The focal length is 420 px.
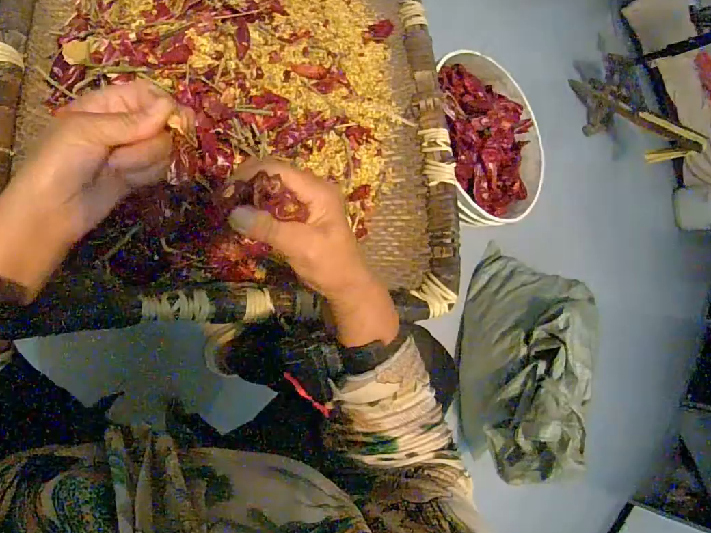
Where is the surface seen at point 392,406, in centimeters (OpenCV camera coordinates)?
(3.5, 11.6, 34.2)

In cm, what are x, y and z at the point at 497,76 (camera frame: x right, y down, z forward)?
(29.0, -35.5, 71.8)

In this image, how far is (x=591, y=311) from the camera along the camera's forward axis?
3.286ft

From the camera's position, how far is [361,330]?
0.326 metres

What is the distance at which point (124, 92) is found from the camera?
22.2 cm

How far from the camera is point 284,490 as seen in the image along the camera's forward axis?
0.240 m

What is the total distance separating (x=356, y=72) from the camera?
570mm

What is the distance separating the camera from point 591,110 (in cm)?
152.8

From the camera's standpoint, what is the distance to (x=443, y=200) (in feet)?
1.817

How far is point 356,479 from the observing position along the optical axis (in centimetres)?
33.3

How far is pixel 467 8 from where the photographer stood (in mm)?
1277
